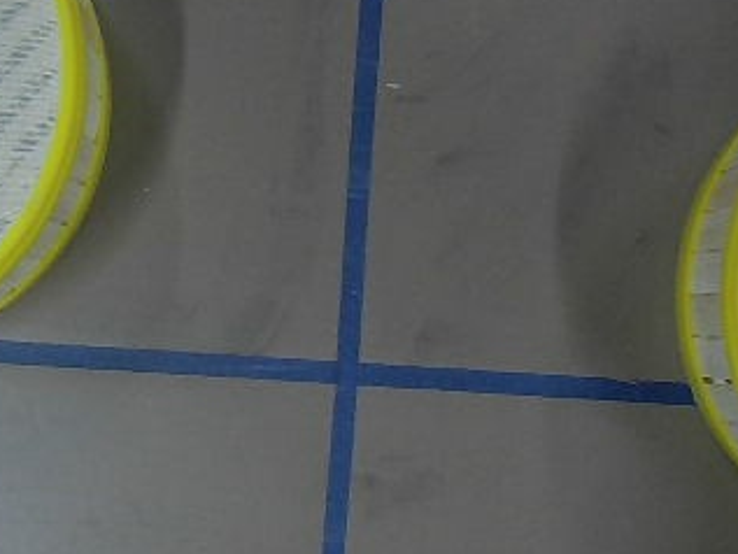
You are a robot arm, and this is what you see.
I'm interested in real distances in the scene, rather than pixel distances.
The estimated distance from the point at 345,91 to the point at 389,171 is 3.8 cm.
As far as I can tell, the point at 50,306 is 46.1 cm from the camera.
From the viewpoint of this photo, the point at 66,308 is 46.1 cm away.
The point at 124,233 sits 46.2 cm from the camera.
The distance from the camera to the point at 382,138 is 46.8 cm.
